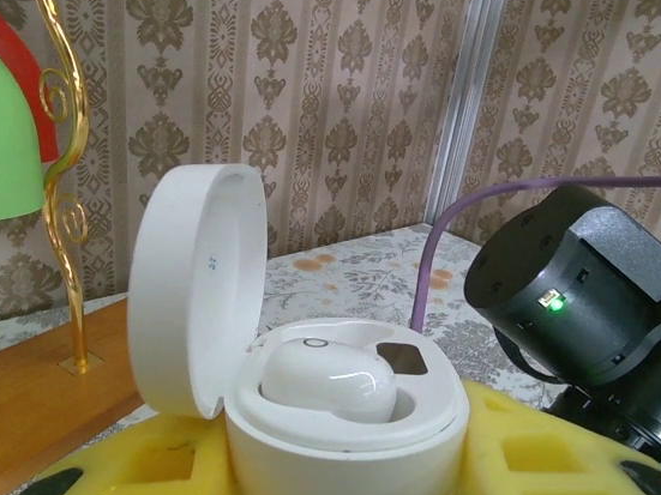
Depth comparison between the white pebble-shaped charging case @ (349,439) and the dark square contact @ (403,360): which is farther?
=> The dark square contact is farther.
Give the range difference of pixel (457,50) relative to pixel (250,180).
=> It's 0.73 m deeper.
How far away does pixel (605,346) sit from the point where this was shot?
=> Estimated at 0.18 m.
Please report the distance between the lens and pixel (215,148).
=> Close to 0.56 m.
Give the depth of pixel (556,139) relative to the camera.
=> 0.76 m or so.
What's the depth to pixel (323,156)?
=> I'd estimate 0.69 m.
